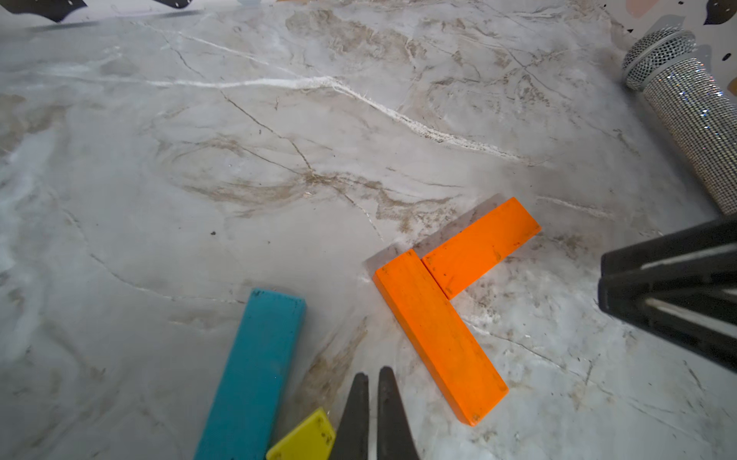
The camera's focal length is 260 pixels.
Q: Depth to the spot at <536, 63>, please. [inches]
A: Approximately 11.1 inches.
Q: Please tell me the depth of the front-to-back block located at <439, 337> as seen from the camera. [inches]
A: Somewhere near 5.6 inches.
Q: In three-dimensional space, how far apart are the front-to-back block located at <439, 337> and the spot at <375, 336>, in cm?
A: Roughly 3.6 centimetres.
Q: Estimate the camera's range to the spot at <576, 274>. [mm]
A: Close to 185 millimetres.
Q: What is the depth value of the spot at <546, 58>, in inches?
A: The depth is 11.4 inches.
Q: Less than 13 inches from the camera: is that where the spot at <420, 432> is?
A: Yes
